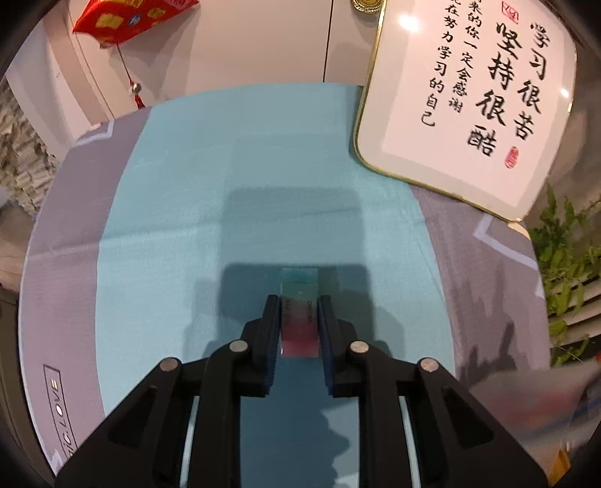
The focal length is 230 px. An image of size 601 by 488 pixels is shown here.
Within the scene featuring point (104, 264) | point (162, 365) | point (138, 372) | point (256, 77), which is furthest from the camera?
point (256, 77)

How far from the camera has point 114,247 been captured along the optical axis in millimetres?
134

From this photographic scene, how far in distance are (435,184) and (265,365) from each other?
0.173 m

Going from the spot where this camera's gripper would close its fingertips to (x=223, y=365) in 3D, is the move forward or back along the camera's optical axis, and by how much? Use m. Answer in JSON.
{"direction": "back", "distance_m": 0.064}

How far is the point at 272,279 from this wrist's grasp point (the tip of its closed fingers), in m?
0.023

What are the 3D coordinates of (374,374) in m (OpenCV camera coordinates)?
(0.023, 0.042, 0.063)

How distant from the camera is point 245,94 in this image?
20.6cm

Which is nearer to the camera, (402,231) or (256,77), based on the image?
(402,231)

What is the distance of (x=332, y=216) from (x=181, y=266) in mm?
103

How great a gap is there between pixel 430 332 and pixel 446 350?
0.77 inches

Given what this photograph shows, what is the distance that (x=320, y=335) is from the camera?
106 mm

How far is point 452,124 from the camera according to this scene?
0.123 meters

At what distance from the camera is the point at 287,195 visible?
0.155 meters

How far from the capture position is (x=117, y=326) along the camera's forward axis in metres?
0.114

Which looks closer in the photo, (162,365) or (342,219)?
(162,365)

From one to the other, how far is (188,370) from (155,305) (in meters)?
0.076

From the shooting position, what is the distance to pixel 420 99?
120 millimetres

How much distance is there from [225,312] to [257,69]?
1.483ft

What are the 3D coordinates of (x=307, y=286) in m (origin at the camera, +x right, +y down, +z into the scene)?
(0.003, 0.021, 0.117)

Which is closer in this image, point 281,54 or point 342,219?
point 342,219

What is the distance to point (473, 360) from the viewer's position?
114 millimetres

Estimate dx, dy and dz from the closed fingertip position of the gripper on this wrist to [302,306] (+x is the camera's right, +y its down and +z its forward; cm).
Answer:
(0.1, -0.4, -1.6)

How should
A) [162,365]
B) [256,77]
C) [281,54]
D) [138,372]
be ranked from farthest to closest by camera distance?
[256,77] → [281,54] → [138,372] → [162,365]

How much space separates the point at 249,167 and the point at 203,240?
6.5 centimetres

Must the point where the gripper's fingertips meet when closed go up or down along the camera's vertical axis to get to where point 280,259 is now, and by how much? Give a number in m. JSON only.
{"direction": "up", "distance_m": 0.026}

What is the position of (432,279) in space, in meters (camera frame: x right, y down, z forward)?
(0.088, 0.023, 0.136)

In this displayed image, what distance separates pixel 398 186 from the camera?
163mm
